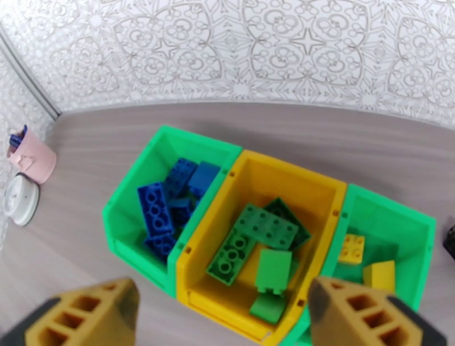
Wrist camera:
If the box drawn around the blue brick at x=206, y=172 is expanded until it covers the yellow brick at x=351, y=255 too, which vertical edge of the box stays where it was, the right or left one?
left
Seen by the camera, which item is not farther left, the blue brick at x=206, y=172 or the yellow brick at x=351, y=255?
the yellow brick
